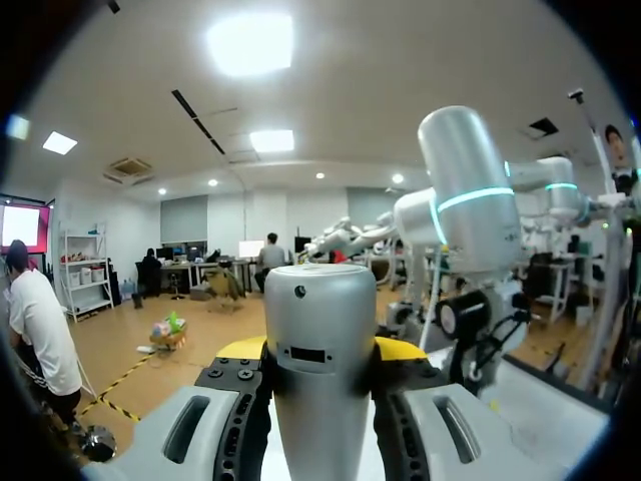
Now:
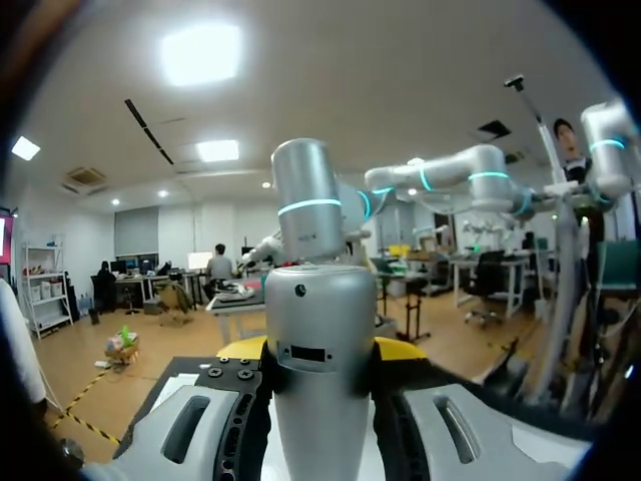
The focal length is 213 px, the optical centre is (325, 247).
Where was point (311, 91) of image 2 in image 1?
[370, 83]
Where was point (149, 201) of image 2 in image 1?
[198, 191]
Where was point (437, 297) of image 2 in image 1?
hidden
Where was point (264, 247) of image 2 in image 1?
[334, 237]
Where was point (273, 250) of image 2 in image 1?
[343, 241]
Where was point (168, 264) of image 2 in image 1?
[218, 251]
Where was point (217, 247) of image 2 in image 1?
[269, 235]
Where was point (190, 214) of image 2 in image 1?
[242, 204]
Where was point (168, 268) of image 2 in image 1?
[217, 255]
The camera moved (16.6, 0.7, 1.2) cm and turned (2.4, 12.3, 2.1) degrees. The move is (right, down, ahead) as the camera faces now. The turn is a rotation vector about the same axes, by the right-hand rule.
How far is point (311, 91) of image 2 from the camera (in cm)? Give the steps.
Match in image 1: (370, 83)
Lens distortion: too large to triangulate
Depth ≈ 173.7 cm
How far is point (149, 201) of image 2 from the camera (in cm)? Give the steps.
Match in image 1: (198, 191)
Lens distortion: too large to triangulate
Depth ≈ 373.6 cm
